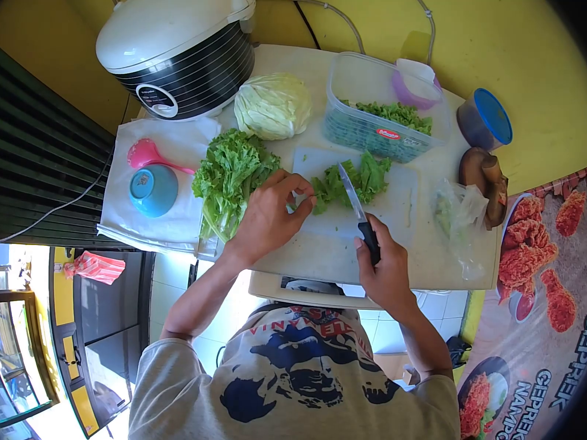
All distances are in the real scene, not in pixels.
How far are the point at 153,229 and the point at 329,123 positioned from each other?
0.378 m

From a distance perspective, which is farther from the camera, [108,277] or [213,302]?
[108,277]

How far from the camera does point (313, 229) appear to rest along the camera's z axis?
378 mm

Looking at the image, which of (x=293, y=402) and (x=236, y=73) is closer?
(x=293, y=402)

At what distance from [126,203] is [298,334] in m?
0.404

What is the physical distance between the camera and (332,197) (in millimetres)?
358

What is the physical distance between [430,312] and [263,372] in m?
1.695

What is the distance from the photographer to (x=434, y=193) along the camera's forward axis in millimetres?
390

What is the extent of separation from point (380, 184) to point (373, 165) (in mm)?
37

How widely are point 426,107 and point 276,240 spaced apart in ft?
1.207

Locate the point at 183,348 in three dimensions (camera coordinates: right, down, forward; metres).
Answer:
(-0.157, 0.191, 0.264)

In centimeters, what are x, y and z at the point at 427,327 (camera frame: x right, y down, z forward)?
(21.3, 16.7, 28.1)

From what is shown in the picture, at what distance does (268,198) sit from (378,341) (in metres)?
1.470

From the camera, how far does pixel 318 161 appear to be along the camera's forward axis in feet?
1.263

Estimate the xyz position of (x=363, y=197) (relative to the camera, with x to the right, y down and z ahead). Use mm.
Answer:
(116, -37, 364)

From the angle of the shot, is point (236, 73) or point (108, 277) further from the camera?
point (108, 277)

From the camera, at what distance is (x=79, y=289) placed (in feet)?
1.993

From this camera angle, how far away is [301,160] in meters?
0.381

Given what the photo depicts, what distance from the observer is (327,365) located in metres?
0.230

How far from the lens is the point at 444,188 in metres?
0.360

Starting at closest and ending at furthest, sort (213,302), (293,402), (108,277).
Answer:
(293,402), (213,302), (108,277)

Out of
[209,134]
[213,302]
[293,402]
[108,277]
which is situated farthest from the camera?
[108,277]

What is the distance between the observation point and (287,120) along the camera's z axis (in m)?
0.334
